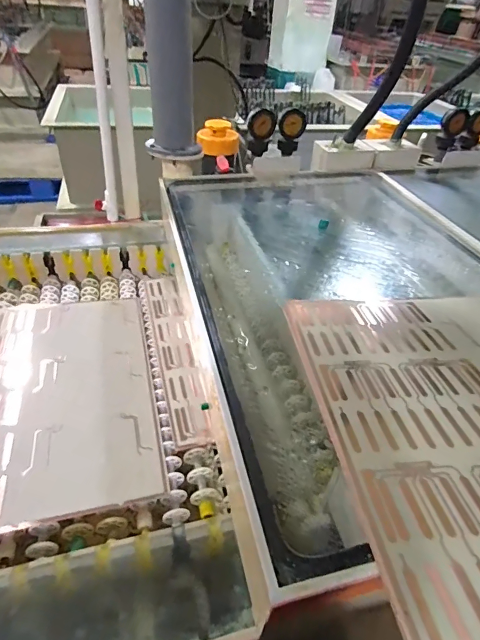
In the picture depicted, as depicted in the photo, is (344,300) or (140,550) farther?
(344,300)

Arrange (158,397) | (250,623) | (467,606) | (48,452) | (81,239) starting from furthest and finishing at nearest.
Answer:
(81,239)
(158,397)
(48,452)
(250,623)
(467,606)

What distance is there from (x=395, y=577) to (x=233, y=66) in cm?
218.4

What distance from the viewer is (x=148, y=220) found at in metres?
1.10

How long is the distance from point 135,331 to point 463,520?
0.67m

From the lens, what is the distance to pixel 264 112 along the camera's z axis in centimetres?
101.6

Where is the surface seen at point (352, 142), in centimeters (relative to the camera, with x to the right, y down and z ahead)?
(32.4, -51.3, 111.1)

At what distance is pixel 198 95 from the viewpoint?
189.8 centimetres

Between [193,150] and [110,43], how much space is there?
0.31 metres

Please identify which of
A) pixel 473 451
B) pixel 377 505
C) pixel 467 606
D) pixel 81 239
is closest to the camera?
pixel 467 606

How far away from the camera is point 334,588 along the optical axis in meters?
0.34

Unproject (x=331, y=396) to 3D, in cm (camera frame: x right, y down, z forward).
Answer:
(10.5, 8.8, 44.1)

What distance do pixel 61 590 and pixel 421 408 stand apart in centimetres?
45.2

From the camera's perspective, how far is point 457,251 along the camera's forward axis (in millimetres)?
807

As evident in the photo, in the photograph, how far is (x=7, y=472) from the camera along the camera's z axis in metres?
0.56

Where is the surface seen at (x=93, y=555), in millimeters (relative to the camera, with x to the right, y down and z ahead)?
(-172, 278, 453)

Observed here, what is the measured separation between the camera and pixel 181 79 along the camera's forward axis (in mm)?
1004

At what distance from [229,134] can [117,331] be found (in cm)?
78.5

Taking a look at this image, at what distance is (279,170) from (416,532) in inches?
38.32

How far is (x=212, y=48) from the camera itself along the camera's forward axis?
1.78 metres

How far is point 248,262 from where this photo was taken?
3.126 feet

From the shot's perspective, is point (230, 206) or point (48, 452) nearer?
point (48, 452)

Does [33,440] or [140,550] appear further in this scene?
[33,440]
